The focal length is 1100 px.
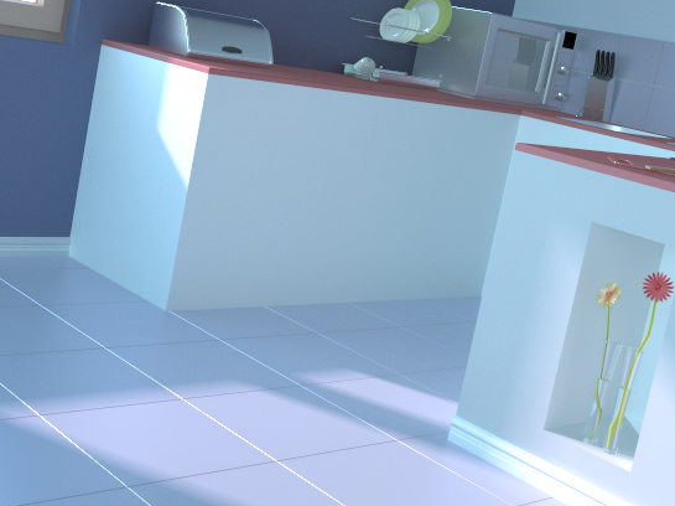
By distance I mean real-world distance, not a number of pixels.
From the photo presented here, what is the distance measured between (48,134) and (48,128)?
21 mm

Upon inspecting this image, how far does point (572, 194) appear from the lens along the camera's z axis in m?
2.52

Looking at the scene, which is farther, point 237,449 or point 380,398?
point 380,398

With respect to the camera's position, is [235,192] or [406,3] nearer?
[235,192]

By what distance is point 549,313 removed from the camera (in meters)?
2.57

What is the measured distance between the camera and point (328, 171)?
3646 mm

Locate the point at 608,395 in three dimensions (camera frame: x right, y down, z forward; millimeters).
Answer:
(657, 342, 2752)

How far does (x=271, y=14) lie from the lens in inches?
160

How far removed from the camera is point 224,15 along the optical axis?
3.65m

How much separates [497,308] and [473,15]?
6.71 ft

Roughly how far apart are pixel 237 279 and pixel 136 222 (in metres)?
0.37

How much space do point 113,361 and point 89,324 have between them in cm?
29

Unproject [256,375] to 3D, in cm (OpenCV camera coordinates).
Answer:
(-21, 32, 294)

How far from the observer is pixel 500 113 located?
13.8 feet

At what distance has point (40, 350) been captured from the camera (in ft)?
9.10

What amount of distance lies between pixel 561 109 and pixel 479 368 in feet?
7.87

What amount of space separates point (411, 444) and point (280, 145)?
1.17 meters

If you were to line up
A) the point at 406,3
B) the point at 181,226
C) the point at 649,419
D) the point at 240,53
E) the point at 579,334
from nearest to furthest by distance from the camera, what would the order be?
the point at 649,419 → the point at 579,334 → the point at 181,226 → the point at 240,53 → the point at 406,3

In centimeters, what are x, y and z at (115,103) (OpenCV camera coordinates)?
(-72, -49, 353)

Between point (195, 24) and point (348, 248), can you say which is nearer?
point (195, 24)

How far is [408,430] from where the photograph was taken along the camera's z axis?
2.77 m

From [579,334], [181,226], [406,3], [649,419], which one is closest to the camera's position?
[649,419]

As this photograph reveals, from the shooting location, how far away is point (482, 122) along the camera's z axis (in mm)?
4127
